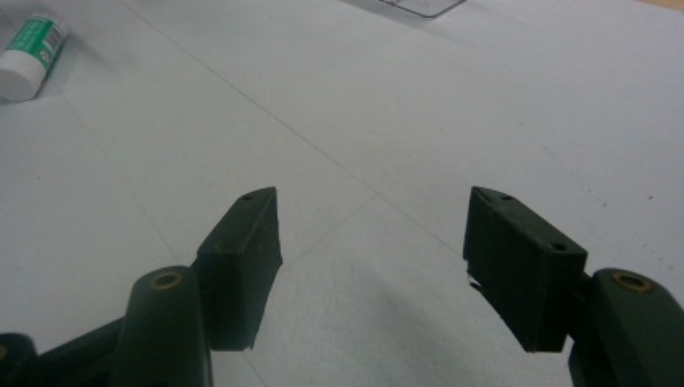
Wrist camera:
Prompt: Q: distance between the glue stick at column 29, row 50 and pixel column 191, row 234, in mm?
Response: around 210 mm

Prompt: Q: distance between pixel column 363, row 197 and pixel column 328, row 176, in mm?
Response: around 24 mm

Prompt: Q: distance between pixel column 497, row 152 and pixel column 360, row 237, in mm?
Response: around 94 mm

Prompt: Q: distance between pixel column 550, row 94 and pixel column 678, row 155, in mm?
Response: around 73 mm

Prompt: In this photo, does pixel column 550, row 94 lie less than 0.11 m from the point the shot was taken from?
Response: no

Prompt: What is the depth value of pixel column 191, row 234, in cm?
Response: around 17.2 cm

